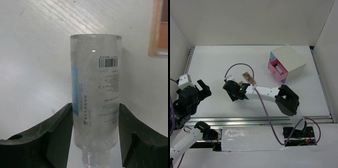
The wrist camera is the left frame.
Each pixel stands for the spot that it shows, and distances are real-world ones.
the spot at pixel (84, 119)–the spot at pixel (90, 32) distance - 94 mm
the spot at pixel (84, 119) z distance from camera - 132 mm
the spot at pixel (90, 32) distance to camera - 177 mm
